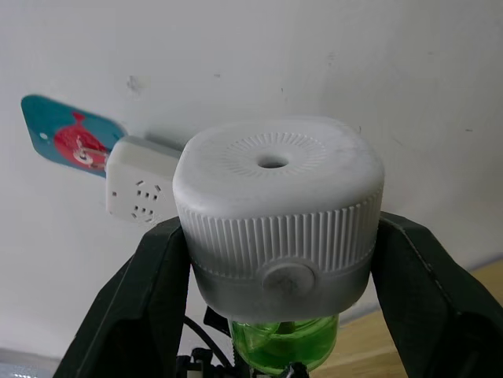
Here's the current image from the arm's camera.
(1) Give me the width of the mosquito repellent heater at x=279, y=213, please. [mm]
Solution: Around 49 millimetres.
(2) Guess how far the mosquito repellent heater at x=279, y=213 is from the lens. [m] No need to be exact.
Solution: Around 0.07 metres.
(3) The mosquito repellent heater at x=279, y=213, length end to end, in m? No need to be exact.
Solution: Around 0.08 metres.
